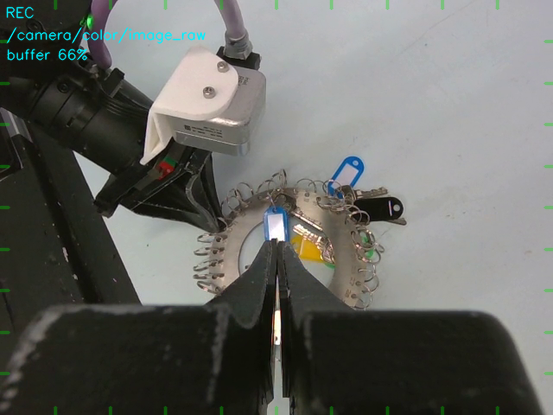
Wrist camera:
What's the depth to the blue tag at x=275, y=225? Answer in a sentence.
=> The camera depth at the blue tag at x=275, y=225 is 0.317 m.
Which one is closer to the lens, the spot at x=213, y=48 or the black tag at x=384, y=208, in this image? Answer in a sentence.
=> Out of the spot at x=213, y=48 and the black tag at x=384, y=208, closest to the camera is the black tag at x=384, y=208.
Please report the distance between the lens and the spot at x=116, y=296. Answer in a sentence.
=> In this image, the depth of the spot at x=116, y=296 is roughly 0.302 m.
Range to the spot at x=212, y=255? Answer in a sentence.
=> In this image, the depth of the spot at x=212, y=255 is roughly 0.314 m.
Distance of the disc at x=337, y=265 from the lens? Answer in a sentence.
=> From the lens, the disc at x=337, y=265 is about 0.308 m away.
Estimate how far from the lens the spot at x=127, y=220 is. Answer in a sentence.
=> Along the camera's viewing axis, the spot at x=127, y=220 is 0.325 m out.
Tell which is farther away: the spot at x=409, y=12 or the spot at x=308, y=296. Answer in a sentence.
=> When the spot at x=409, y=12 and the spot at x=308, y=296 are compared by camera distance, the farther is the spot at x=409, y=12.
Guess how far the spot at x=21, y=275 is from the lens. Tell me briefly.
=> The spot at x=21, y=275 is at a depth of 0.301 m.
